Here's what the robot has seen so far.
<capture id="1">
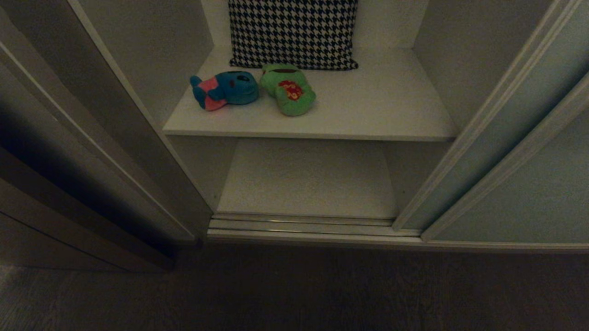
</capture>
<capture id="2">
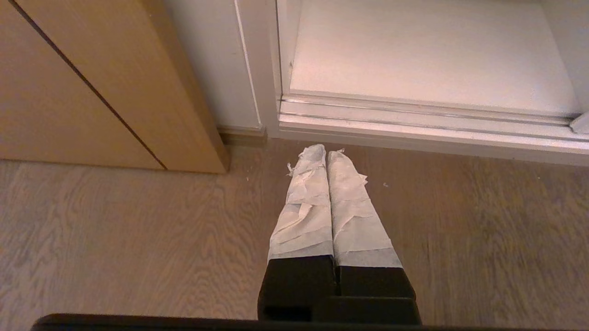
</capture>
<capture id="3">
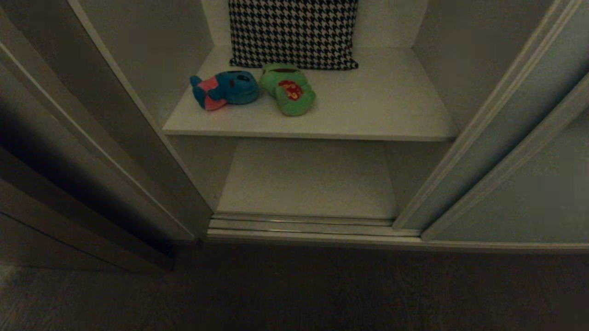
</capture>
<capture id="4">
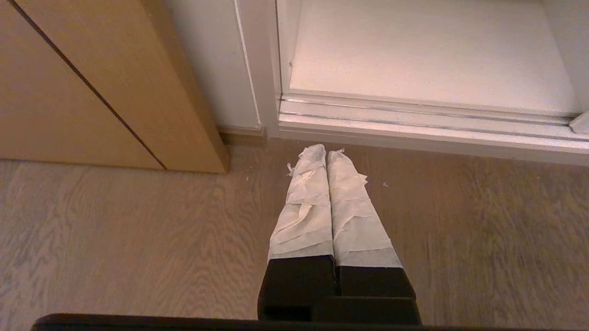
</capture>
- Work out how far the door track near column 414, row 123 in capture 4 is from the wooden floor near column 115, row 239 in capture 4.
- 76.9 centimeters.
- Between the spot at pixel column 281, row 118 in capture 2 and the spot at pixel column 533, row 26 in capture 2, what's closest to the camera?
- The spot at pixel column 281, row 118 in capture 2.
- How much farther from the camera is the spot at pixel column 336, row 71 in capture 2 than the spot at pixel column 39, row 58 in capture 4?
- 39.8 centimeters.
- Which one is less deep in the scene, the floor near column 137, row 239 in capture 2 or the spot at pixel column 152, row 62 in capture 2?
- The spot at pixel column 152, row 62 in capture 2.
